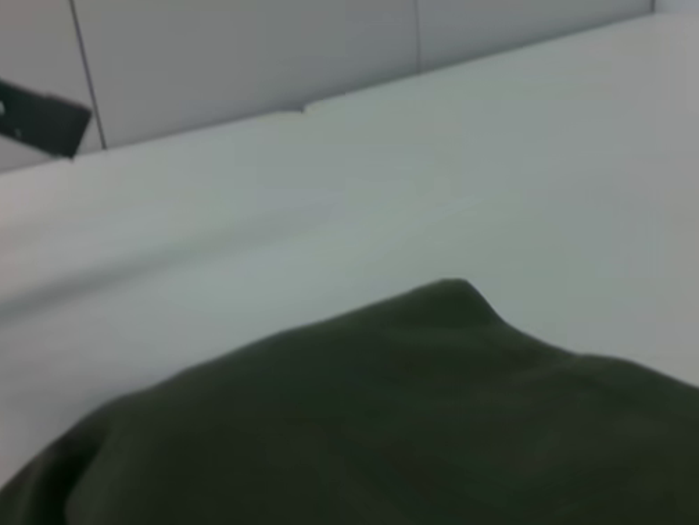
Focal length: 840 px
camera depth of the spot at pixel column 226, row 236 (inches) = 24
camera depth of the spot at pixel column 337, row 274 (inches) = 21
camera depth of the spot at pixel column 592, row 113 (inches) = 31
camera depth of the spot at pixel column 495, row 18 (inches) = 43
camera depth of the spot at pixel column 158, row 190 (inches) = 29
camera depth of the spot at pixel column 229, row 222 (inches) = 25
